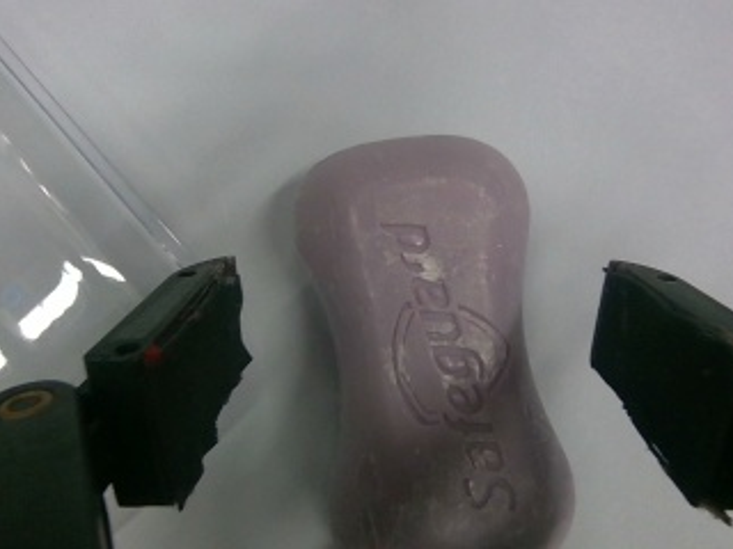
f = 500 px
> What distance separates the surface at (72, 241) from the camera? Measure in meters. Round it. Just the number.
0.12
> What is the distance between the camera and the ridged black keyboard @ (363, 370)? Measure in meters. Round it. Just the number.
Ridged black keyboard not found
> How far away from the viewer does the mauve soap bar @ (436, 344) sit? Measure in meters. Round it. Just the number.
0.09
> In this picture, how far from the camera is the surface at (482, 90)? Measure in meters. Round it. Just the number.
0.13
